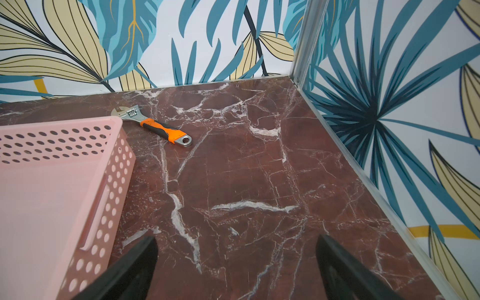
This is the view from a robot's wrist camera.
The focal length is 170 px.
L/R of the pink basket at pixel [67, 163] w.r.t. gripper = Left.
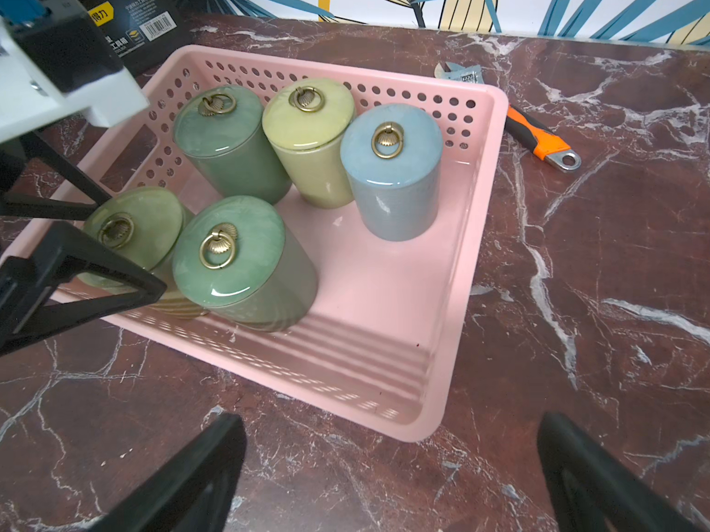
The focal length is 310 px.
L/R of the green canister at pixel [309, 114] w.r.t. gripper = Left.
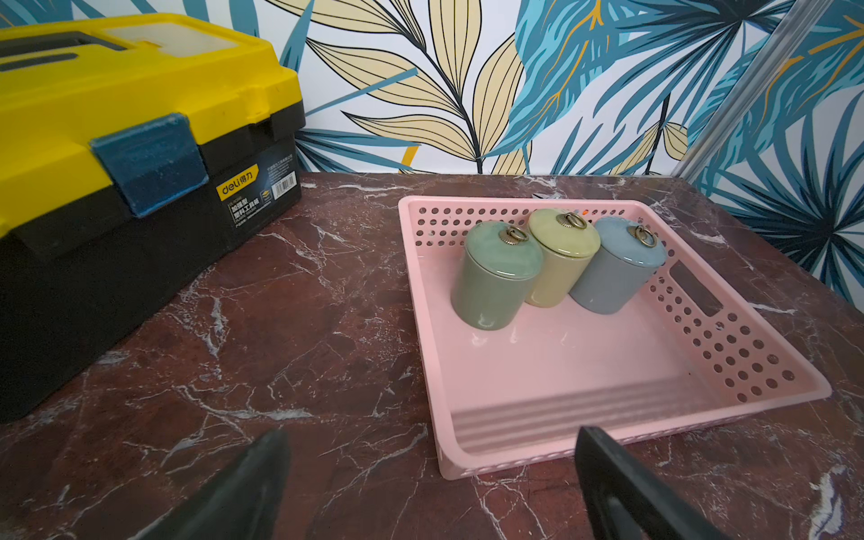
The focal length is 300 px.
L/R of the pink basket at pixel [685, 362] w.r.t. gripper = Right.
